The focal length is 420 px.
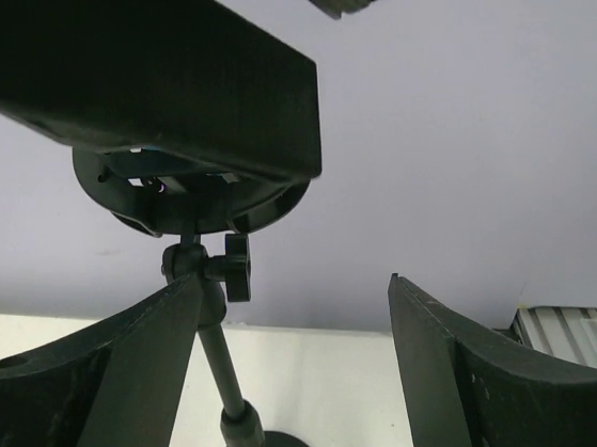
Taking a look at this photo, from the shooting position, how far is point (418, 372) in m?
0.11

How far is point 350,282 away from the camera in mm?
480

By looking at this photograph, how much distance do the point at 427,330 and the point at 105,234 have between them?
1.501 ft

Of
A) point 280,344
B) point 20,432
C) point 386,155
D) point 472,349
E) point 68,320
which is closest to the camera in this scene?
point 20,432

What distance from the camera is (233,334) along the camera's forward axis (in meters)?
0.48

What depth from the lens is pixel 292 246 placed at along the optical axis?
0.46 m

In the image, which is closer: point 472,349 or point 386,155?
point 472,349

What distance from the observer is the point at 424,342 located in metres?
0.10

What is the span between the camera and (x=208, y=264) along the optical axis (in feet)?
0.55

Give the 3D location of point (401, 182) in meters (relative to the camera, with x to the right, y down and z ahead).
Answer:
(0.098, -0.039, 0.398)

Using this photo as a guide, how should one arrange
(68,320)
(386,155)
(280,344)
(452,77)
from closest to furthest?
(452,77)
(386,155)
(280,344)
(68,320)

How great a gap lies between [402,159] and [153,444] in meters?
0.33

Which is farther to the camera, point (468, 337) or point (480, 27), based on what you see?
point (480, 27)

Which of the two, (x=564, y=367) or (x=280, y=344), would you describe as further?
(x=280, y=344)

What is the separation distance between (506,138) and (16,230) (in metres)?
0.54

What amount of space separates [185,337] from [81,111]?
77mm

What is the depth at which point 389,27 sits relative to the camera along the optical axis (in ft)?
1.05

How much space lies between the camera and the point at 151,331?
107mm

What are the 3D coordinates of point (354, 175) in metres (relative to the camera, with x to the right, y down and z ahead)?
(0.053, -0.046, 0.399)

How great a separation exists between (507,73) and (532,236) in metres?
0.18

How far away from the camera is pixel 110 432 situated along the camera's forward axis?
0.09m

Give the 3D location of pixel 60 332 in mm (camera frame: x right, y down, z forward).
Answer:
(-278, 127, 490)
